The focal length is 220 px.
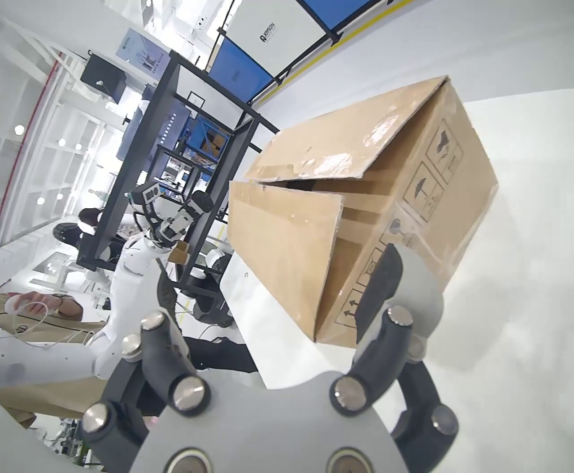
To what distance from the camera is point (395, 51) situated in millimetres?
1430

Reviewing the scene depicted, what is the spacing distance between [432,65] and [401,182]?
153.5cm

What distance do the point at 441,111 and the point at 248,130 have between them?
781 millimetres

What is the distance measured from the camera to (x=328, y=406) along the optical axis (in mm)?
55

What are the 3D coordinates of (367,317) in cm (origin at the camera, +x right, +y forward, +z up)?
(3.3, 8.4, -3.2)

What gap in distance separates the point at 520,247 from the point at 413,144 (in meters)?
0.167

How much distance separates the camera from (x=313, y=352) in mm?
379

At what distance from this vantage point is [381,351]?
0.067 metres

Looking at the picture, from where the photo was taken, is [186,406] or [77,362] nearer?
[186,406]

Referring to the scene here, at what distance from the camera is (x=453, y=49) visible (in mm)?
1051

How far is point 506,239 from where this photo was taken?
21.5 cm

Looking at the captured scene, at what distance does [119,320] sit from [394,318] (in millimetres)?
683

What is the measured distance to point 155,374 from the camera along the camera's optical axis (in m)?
0.063

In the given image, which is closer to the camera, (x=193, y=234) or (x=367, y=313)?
(x=367, y=313)

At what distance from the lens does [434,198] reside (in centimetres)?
18.9

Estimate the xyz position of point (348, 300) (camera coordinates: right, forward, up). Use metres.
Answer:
(0.054, 0.182, -0.054)

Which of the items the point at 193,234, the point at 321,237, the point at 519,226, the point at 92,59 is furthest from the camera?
the point at 92,59

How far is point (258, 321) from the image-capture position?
546mm

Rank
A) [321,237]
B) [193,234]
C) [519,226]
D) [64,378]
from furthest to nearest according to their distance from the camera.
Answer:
[193,234] → [64,378] → [519,226] → [321,237]

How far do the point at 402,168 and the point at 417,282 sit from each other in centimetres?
11.8

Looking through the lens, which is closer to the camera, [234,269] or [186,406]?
[186,406]

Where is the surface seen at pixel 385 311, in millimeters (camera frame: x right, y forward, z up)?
(35, 75, -26)

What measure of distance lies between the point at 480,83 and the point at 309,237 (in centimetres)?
130.9
